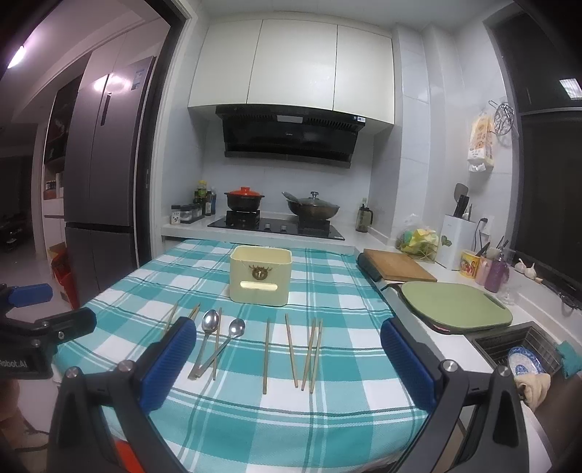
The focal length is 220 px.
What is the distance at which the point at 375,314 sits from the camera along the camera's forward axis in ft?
1.893

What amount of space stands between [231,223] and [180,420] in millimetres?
1106

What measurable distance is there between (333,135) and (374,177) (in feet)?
1.354

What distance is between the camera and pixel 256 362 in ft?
1.239

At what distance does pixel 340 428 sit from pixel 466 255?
0.928 meters

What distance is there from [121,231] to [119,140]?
1.755ft

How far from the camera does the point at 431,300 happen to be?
1.681 feet

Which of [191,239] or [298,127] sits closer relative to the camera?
[191,239]

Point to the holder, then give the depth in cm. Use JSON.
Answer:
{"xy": [260, 278], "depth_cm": 55.8}

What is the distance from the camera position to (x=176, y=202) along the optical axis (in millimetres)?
1214

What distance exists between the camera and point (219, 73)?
0.991 meters

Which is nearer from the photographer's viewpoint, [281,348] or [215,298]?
[281,348]

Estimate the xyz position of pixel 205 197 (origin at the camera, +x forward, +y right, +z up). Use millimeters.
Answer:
(1464, -570, 379)

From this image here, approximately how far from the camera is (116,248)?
3.472ft

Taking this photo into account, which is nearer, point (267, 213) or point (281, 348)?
point (281, 348)

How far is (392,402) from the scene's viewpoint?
285 millimetres

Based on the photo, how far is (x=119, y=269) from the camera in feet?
3.593

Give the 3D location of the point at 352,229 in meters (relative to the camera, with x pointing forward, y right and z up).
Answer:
(1.526, 0.461, 0.156)

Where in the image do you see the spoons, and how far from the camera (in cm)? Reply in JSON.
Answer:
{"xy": [210, 321], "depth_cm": 45.5}
